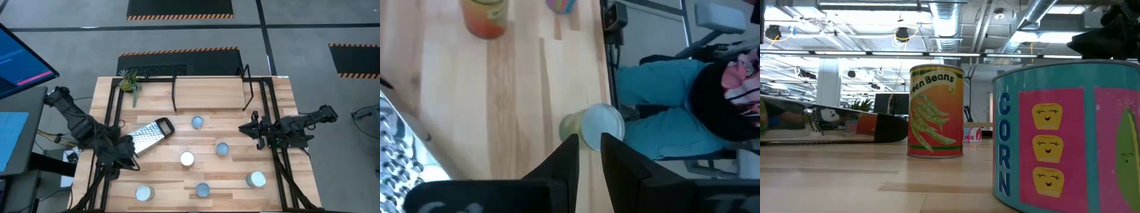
<question>sideways move needed to align with the pale-topped can seen at (596, 125)?</question>
<answer>2.5 centimeters right</answer>
<question>Please estimate how far the pale-topped can seen at (596, 125) lies ahead of the gripper tips along its pointing axis.</question>
<answer>15.1 centimeters</answer>
